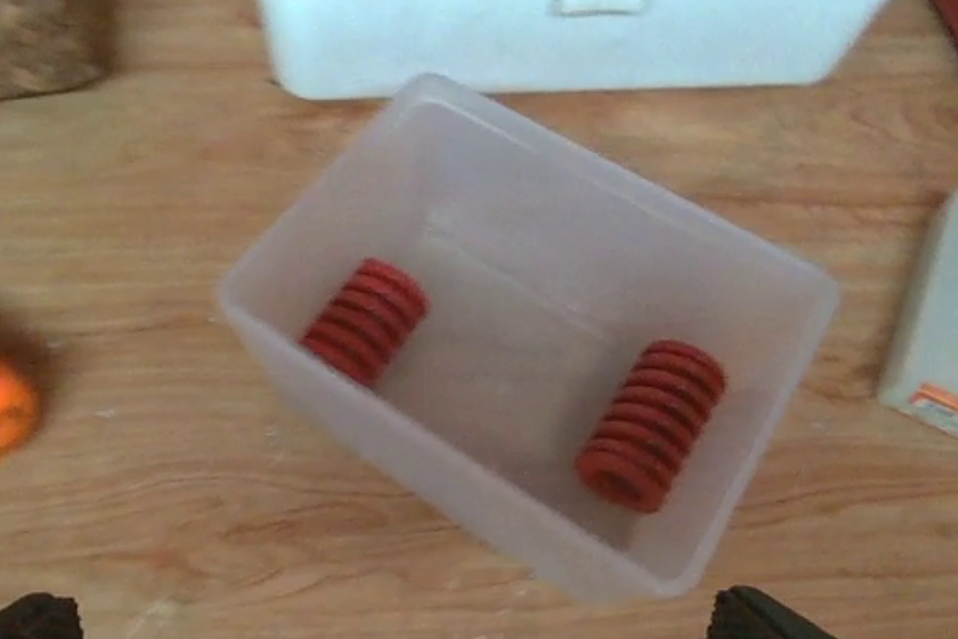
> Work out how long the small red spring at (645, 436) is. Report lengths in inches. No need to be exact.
Around 2 in, longest side.
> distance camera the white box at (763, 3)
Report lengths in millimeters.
It's roughly 302 mm from the lens.
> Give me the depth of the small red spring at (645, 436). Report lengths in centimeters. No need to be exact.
It's about 24 cm away.
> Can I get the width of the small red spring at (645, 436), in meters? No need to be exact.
The small red spring at (645, 436): about 0.03 m.
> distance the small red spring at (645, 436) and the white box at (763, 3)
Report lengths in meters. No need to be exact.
Close to 0.18 m.
